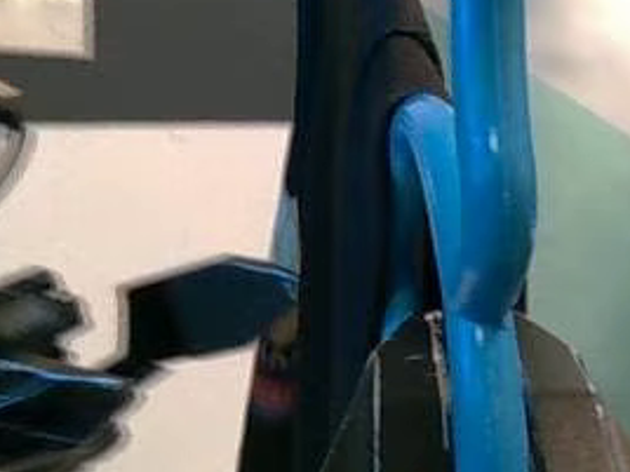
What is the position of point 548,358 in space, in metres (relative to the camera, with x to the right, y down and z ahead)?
(0.021, 0.011, 0.083)

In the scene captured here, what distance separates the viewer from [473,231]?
8.0cm

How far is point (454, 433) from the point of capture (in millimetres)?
76

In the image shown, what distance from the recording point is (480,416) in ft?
0.248

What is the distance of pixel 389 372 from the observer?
8.2 centimetres

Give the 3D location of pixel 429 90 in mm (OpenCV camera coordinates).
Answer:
(17, -21, 138)

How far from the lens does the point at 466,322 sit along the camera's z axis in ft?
0.271

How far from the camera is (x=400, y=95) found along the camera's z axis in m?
0.136

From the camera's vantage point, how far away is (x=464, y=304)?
82mm

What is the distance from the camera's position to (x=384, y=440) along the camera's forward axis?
76mm

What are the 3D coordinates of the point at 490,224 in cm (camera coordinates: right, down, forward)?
(1.5, -0.1, 7.9)

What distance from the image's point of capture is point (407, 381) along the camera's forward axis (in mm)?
81
